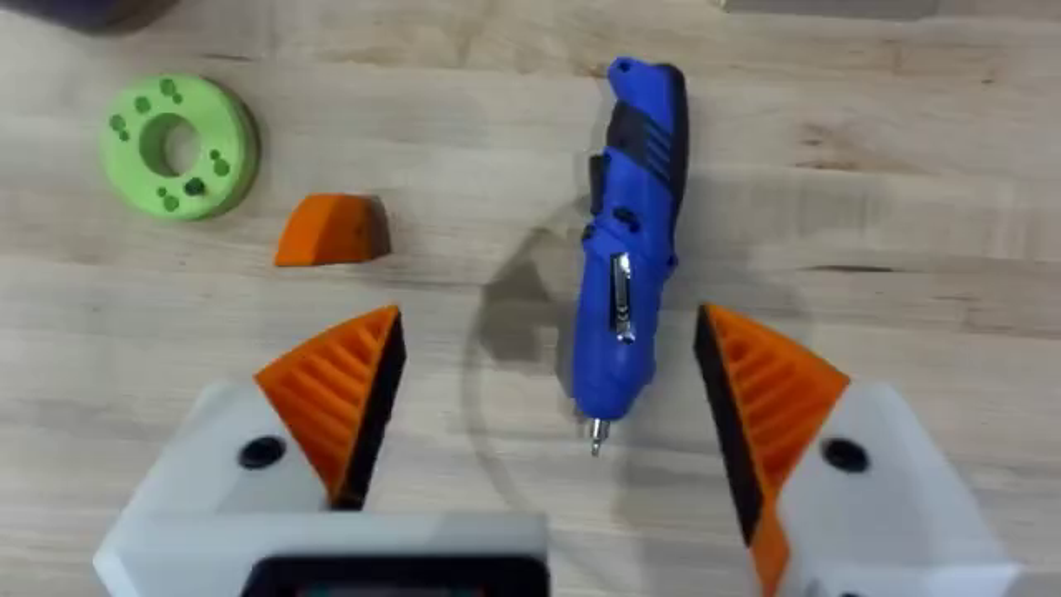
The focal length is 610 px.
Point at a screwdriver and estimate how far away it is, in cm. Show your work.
Position in the image: (630, 249)
Endpoints: (615, 420), (647, 63)
Apparent size = sqrt((647 - 615)^2 + (420 - 63)^2) = 358 px
Real size ≈ 19.6 cm
Distance = focal length * real size / apparent size = 610 * 19.6 / 358 = 33.4 cm
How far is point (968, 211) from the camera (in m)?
0.36
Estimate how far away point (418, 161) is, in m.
0.37
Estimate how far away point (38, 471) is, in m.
0.40
